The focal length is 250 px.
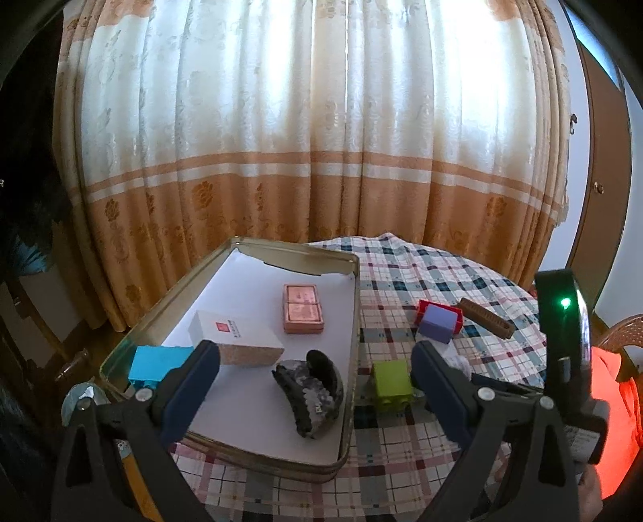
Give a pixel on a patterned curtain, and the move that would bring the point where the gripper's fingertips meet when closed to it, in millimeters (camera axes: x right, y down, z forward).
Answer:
[321,140], offset (19, -376, 431)

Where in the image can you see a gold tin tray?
(356, 321)

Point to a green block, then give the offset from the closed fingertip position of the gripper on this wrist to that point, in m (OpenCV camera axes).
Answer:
[392,383], offset (0.066, 0.057, 0.056)

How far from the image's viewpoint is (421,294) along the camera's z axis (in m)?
0.352

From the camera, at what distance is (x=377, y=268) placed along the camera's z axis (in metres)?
0.407

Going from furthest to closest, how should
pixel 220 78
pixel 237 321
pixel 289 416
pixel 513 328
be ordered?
pixel 220 78, pixel 513 328, pixel 237 321, pixel 289 416

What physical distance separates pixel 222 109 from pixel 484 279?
2.536 ft

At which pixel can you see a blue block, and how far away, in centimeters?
(159, 363), 16.6 centimeters

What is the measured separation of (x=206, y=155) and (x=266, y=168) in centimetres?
18.6

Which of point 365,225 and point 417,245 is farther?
point 365,225

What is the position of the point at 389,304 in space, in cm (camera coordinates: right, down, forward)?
(10.6, 4.1, 33.2)

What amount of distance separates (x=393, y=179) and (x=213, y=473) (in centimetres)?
66.7

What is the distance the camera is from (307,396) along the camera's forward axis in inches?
6.45

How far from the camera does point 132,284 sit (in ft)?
2.570

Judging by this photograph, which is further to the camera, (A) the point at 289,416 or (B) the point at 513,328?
(B) the point at 513,328

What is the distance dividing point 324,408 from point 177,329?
0.617 feet

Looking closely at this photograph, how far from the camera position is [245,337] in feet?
0.652

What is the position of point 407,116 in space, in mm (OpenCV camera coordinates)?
(234, -397, 493)

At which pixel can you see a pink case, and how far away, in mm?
(302, 308), 277 mm

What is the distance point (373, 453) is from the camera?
155 millimetres

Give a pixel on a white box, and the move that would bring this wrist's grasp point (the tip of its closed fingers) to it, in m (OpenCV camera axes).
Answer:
[237, 337], offset (-0.063, 0.017, 0.062)

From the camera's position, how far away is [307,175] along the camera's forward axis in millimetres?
596

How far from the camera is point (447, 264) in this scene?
16.74 inches
